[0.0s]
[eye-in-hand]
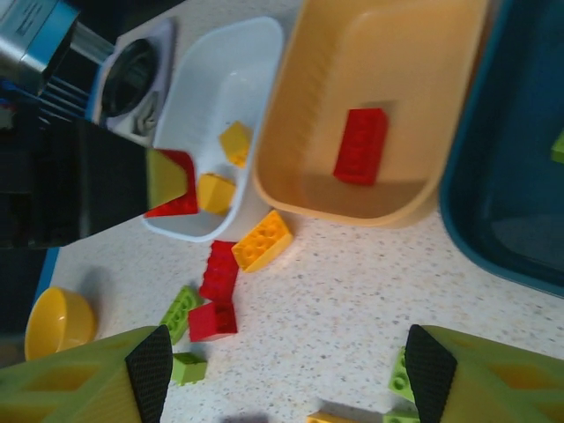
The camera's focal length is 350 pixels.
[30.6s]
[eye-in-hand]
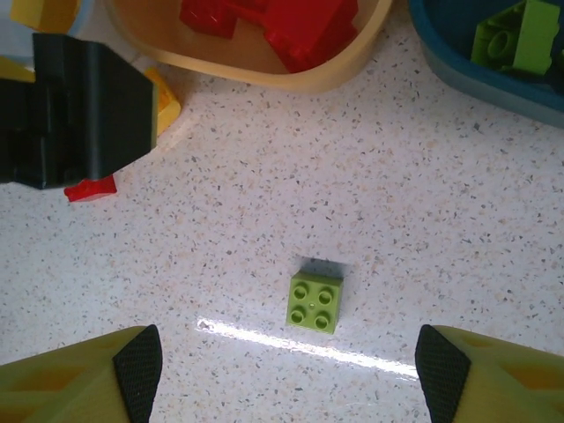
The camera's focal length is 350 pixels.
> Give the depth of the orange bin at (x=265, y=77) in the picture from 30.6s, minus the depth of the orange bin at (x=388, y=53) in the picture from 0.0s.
-16.3 centimetres
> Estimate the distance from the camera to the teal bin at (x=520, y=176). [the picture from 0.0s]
About 24.5 centimetres
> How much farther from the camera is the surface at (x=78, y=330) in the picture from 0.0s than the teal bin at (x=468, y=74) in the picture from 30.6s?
31.7 centimetres
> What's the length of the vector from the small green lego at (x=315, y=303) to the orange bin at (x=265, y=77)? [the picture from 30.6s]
About 13.6 centimetres
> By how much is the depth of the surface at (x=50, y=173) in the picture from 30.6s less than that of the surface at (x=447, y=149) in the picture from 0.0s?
7.5 centimetres
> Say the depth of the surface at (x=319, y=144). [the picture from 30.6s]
About 23.0 centimetres
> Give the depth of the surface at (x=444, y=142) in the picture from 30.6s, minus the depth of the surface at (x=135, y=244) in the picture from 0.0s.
-29.0 centimetres
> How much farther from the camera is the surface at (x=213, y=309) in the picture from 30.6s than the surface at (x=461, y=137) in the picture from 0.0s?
4.9 centimetres
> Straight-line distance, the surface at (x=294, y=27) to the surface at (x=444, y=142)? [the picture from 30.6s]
About 11.1 centimetres
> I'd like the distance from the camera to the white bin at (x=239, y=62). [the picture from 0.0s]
About 43.9 centimetres
